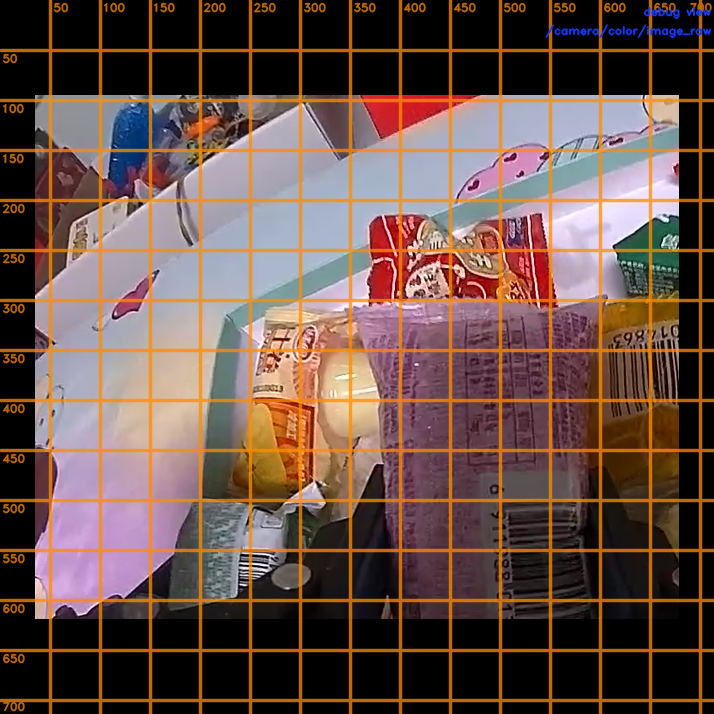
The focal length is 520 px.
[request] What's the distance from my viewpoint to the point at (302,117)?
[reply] 393 millimeters
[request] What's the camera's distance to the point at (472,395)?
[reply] 104 millimeters
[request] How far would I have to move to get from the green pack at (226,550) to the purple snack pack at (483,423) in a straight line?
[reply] 105 millimeters
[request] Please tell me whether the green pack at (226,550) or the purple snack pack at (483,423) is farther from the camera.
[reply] the green pack
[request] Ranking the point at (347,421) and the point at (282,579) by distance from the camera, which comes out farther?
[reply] the point at (347,421)
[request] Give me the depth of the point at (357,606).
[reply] 79 millimeters
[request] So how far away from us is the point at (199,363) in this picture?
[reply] 332 millimeters
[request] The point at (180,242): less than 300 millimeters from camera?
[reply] no
